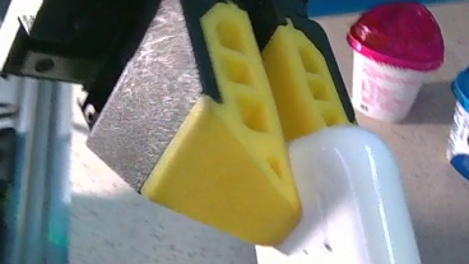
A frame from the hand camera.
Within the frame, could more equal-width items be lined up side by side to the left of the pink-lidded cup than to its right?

Yes

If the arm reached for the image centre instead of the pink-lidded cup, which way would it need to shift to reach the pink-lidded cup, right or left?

Right

